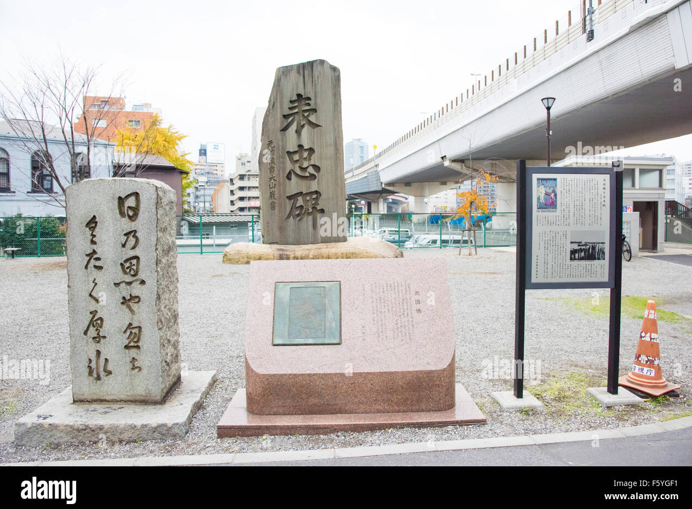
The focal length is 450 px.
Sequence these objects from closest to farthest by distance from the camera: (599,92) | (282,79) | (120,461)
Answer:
(120,461), (282,79), (599,92)

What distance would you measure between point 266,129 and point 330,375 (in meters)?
5.85

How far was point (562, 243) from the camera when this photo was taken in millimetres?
4206

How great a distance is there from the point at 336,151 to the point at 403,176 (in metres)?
28.8

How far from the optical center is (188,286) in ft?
38.0

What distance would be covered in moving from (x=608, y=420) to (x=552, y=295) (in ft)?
22.0

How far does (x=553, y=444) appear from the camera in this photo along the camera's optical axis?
3517mm

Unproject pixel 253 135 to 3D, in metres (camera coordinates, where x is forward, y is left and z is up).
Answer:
(60.24, 12.24, 15.77)

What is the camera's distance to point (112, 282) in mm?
3931

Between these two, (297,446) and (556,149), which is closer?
(297,446)

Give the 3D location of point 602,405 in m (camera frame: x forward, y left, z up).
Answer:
(4.20, -2.38, -1.40)

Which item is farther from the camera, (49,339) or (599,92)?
(599,92)

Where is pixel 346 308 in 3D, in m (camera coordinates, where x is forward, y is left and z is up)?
(4.04, 0.00, -0.48)

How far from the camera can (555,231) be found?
4207mm

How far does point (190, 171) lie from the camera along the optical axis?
36.0 meters

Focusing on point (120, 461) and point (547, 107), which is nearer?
point (120, 461)

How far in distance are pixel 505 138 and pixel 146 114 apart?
170ft

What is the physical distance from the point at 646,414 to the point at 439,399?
6.17ft

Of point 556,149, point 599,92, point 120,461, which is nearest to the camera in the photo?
point 120,461

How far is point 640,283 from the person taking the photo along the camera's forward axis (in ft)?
37.6

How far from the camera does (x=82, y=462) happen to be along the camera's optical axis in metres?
3.43

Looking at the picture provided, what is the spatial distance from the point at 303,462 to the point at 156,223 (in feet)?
7.55
